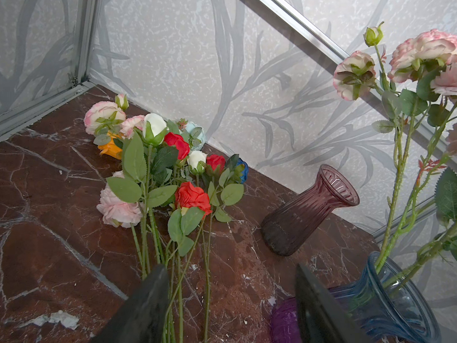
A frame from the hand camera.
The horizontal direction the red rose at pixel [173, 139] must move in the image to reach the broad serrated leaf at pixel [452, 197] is right.
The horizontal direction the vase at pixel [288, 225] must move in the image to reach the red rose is left.
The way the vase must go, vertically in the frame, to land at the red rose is up.
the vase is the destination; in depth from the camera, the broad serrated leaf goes farther
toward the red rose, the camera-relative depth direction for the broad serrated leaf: farther
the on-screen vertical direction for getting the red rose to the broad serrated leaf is down
